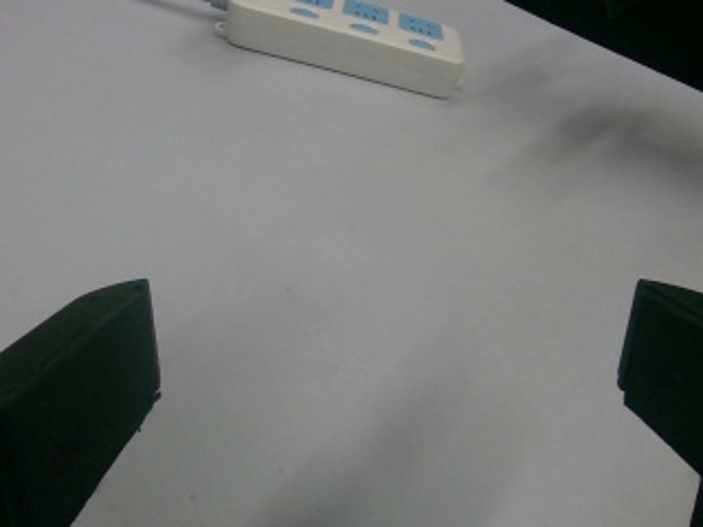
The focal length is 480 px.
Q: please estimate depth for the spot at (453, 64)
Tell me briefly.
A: The spot at (453, 64) appears at a camera distance of 12.9 inches.
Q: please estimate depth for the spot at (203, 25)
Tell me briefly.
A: The spot at (203, 25) appears at a camera distance of 13.3 inches.
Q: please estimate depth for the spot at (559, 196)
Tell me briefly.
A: The spot at (559, 196) appears at a camera distance of 11.6 inches.
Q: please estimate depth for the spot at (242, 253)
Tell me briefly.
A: The spot at (242, 253) appears at a camera distance of 8.1 inches.
